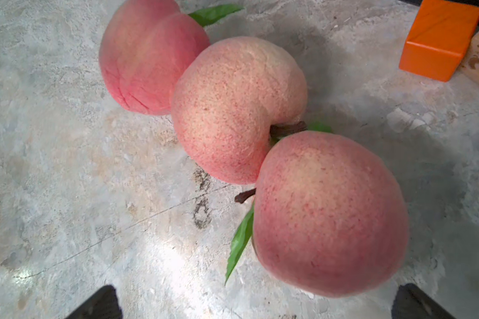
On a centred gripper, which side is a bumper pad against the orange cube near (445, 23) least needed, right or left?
Left

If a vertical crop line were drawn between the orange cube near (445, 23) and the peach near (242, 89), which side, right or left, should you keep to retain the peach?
Left

